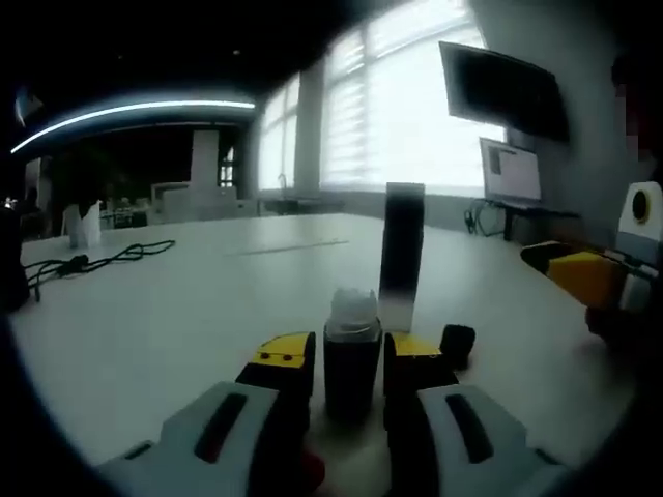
Input: What's the distance from my viewpoint to pixel (305, 158)? Tell me briefly.
Output: 2.37 m from the camera.
Input: What's the distance from my viewpoint to pixel (459, 115)? Tell me briefly.
Output: Approximately 0.65 m.
Input: Identify whichever of pixel (481, 402) and pixel (356, 251) lies farther from the camera. Answer in a sentence.
Output: Pixel (356, 251), it's more distant.
Input: Which is further into the scene, pixel (339, 146) or pixel (199, 213)? Answer in a sentence.
Output: The more distant is pixel (339, 146).
Input: distance between pixel (356, 251) and pixel (459, 115)? Tell me briefly.
Output: About 0.69 m apart.
